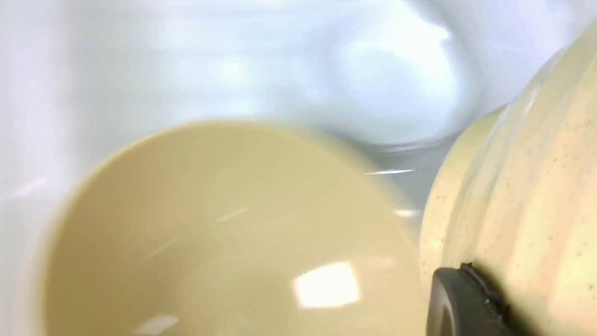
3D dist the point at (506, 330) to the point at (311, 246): 24.5 cm
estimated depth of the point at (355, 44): 43.9 cm
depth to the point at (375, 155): 45.7 cm
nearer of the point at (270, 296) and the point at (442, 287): the point at (442, 287)
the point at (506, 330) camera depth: 9.0 cm
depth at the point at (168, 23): 45.8 cm
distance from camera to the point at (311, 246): 33.2 cm
